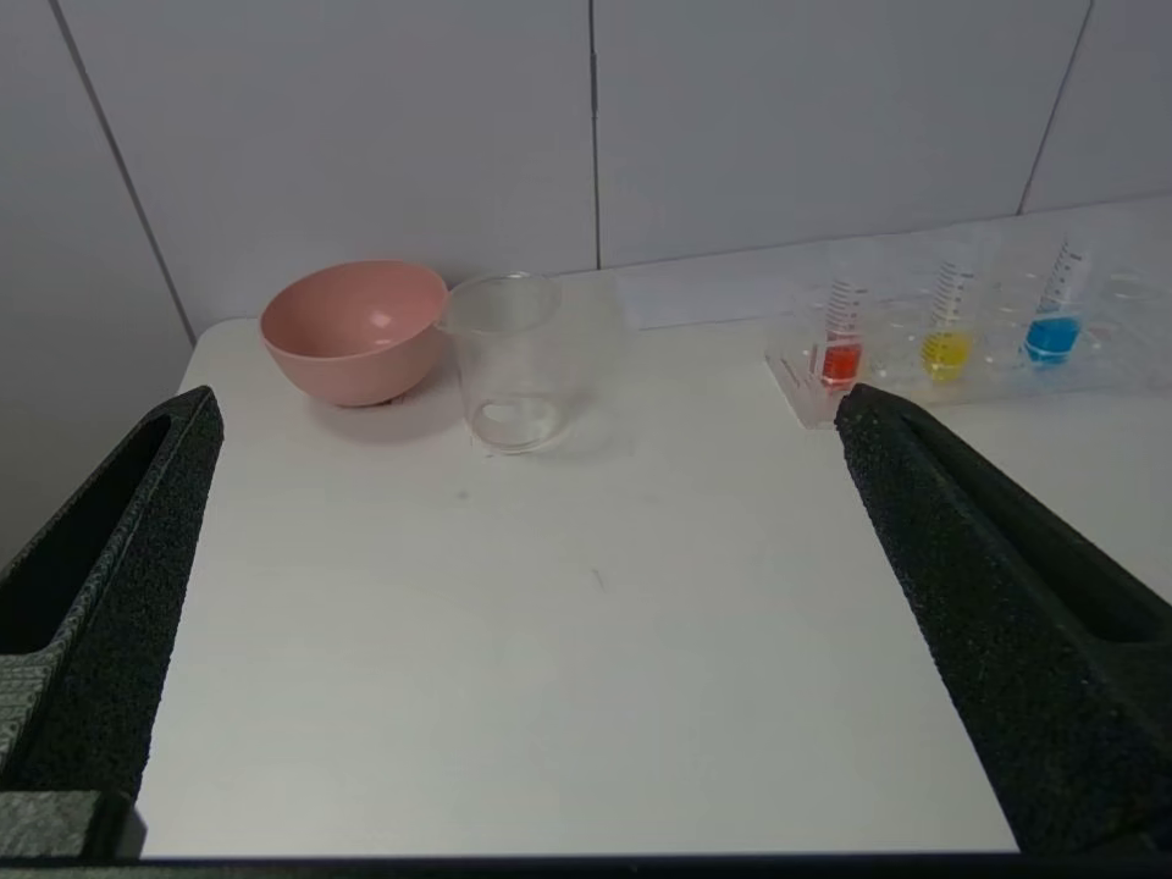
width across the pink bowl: 14 cm
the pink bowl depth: 66 cm
